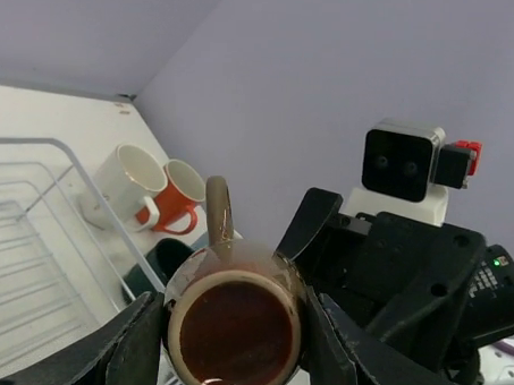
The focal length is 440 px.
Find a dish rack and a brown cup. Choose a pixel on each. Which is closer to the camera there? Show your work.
Dish rack: pixel (1, 277), depth ≈ 48.6 cm
Brown cup: pixel (235, 296), depth ≈ 13.3 cm
Comparison: 13.3 < 48.6
Closer to the camera: brown cup
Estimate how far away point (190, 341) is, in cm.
12.6
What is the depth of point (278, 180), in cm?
87.9
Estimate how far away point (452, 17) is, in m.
0.708
